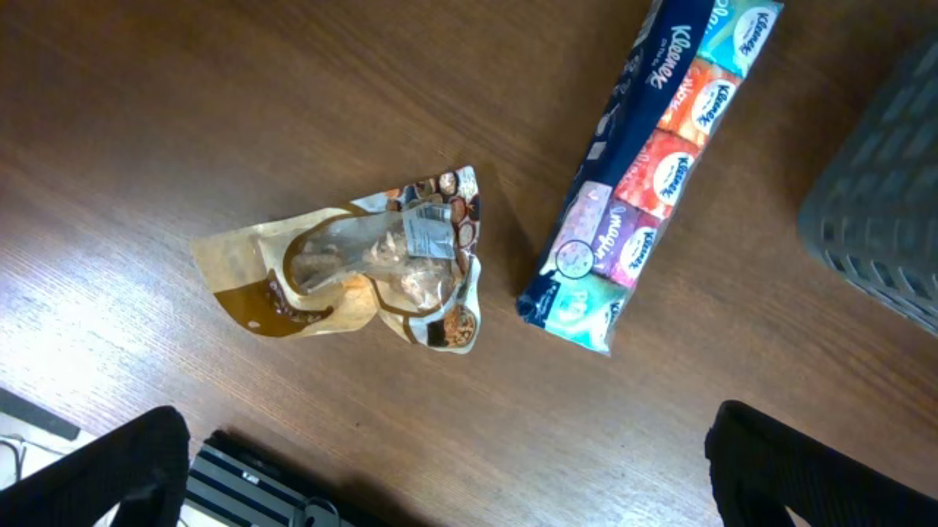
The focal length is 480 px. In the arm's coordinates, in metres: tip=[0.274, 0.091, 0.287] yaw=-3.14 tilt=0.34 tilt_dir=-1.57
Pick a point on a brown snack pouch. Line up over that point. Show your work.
Brown snack pouch: pixel (370, 256)
Going straight down, the gripper lands at: (470, 269)
Offset right in the picture ≈ -0.075 m
Offset up in the picture ≈ 0.008 m
Picture right, in the arm's axes = (cos(yaw), sin(yaw)) = (cos(-3.14), sin(-3.14)) = (-1.000, -0.002)
Picture up, in the arm's axes = (-sin(yaw), cos(yaw)) = (0.002, -1.000)
Move = offset right × picture right + offset up × picture up = -0.075 × (-1.000, -0.002) + 0.008 × (0.002, -1.000) = (0.075, -0.008) m
New position = tip + move = (0.274, 0.091) + (0.075, -0.008) = (0.349, 0.083) m
Distance to move = √(0.075² + (-0.008)²) = 0.075 m
Already lined up (within 0.02 m)? 0.075 ≥ 0.02, so no
